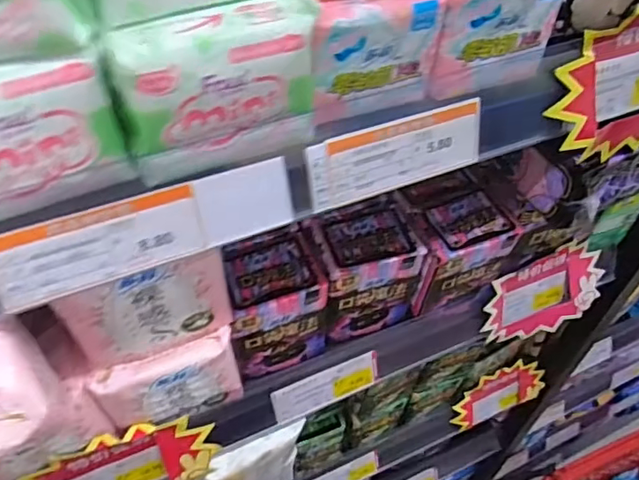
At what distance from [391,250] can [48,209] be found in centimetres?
25.8

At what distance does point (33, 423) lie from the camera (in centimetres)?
25.5

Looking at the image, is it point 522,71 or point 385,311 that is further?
point 385,311

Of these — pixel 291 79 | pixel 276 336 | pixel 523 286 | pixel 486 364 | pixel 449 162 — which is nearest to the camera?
pixel 291 79

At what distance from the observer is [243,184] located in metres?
0.269

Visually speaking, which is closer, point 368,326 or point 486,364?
point 368,326

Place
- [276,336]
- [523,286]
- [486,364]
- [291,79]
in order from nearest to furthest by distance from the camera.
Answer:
[291,79] → [276,336] → [523,286] → [486,364]

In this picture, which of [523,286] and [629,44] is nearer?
[629,44]

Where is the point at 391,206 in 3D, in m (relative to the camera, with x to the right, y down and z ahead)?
(0.062, -0.029, 0.468)

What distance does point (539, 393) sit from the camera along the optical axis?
81.8 cm

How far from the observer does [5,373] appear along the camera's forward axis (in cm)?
25.1

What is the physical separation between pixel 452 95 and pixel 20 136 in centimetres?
22.0

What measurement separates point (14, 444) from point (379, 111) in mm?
243

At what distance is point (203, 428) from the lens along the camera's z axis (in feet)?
1.440

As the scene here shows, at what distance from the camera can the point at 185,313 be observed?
0.349m

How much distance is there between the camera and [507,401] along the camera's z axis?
79.0 cm

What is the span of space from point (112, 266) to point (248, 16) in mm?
133

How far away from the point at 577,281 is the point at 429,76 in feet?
1.173

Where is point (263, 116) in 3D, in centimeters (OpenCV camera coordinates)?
(-2.6, -5.8, 25.6)

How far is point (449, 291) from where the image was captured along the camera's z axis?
0.484 meters

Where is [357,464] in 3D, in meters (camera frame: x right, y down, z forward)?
(0.049, 0.290, 0.721)

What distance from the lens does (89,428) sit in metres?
0.393

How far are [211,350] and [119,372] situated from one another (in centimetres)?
6.1
